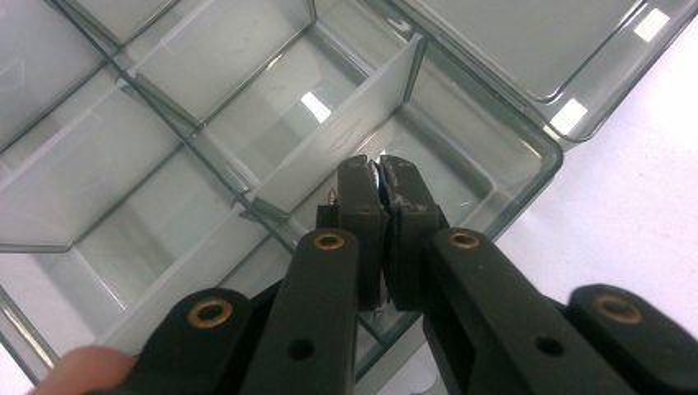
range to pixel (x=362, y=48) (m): 0.14
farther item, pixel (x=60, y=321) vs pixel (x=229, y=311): pixel (x=60, y=321)
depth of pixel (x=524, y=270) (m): 0.12
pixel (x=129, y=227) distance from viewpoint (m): 0.13
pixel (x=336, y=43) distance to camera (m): 0.14
